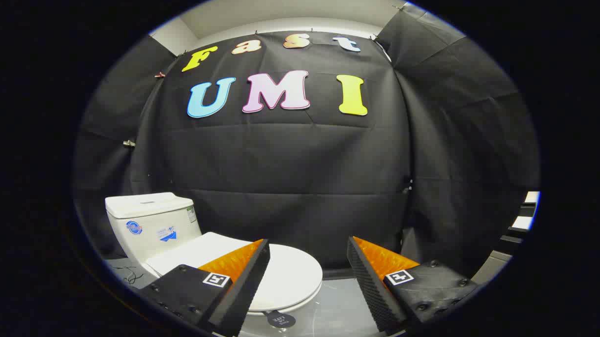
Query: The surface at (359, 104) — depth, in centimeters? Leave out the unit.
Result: 79.4
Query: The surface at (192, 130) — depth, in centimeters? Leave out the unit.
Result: 77.4
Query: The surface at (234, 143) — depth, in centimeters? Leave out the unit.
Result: 77.7
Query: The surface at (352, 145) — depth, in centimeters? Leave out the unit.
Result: 78.2
